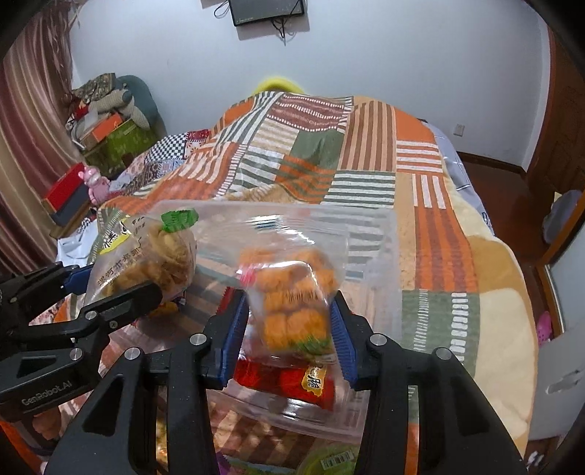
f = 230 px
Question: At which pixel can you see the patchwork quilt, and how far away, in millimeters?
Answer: (366, 146), 449 millimeters

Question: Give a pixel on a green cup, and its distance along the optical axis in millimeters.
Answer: This photo doesn't show any green cup.

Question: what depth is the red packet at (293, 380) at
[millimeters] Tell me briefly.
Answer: Approximately 126 millimeters.

